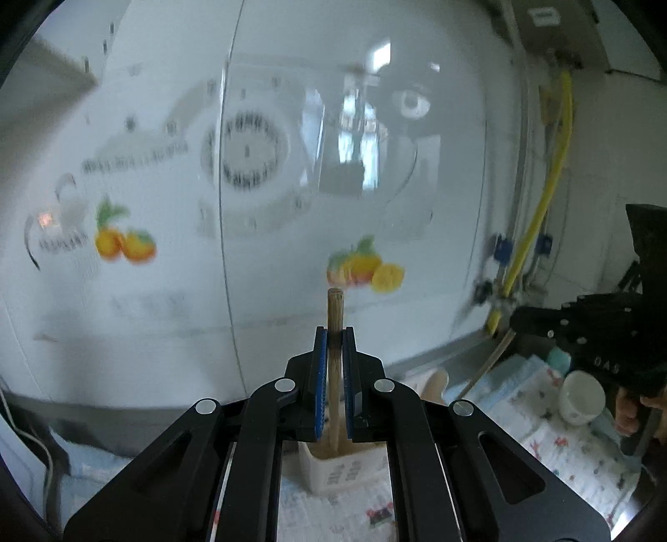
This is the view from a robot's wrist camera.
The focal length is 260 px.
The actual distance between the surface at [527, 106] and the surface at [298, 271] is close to 38cm.
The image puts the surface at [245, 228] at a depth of 21cm.
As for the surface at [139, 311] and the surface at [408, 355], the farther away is the surface at [408, 355].
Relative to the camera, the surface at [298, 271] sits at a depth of 24cm.
